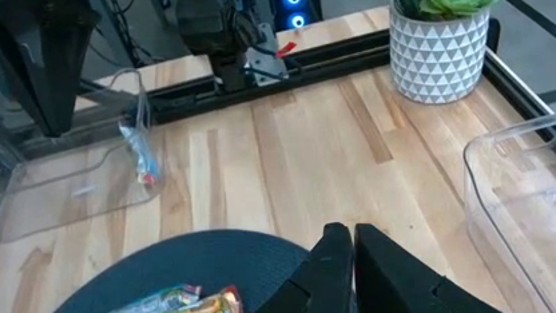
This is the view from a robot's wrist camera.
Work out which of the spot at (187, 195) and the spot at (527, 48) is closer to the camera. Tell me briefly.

Pretty sure it's the spot at (187, 195).

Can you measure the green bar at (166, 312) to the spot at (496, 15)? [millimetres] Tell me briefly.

Somewhere around 2432 mm.

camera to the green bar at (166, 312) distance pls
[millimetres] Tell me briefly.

407 mm or so.

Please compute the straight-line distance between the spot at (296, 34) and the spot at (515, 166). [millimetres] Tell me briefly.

About 464 mm, straight-line.

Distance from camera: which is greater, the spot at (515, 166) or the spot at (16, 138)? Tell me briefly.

Farther: the spot at (16, 138)

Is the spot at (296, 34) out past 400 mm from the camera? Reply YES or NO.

YES

